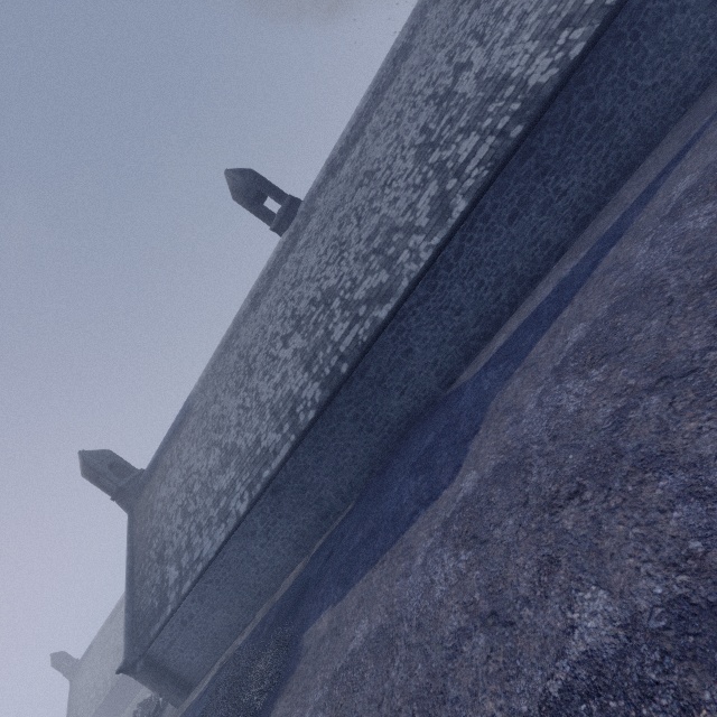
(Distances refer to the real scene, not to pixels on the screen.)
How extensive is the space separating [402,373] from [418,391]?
0.76 metres

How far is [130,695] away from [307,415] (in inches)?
2182

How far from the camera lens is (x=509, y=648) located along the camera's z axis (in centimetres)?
367

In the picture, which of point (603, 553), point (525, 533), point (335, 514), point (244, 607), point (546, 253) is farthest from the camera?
point (244, 607)

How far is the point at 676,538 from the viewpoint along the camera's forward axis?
2.97m

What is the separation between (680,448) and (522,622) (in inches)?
92.3

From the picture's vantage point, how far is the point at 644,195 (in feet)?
25.1

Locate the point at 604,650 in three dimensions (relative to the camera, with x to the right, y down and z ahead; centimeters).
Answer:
(199, 237, 291)

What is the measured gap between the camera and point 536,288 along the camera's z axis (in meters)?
9.98

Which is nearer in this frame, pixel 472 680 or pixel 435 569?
pixel 472 680

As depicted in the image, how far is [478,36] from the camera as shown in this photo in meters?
11.1

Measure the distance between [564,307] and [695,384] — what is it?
4239 mm

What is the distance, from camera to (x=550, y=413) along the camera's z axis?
18.4ft

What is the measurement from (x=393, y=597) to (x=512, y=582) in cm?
283

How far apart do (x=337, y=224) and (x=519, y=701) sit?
46.4 feet

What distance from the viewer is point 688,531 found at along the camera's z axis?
292cm

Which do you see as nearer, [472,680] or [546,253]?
[472,680]

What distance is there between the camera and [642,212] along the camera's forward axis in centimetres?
725

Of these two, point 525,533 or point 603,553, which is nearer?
point 603,553

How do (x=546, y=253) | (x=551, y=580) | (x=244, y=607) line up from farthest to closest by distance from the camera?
(x=244, y=607) → (x=546, y=253) → (x=551, y=580)

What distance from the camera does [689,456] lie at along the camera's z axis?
3297 millimetres

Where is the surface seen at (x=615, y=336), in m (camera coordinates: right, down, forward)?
(3.89, -0.33, 5.42)

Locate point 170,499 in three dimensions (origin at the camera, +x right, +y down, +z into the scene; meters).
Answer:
(-9.51, 7.13, 18.17)
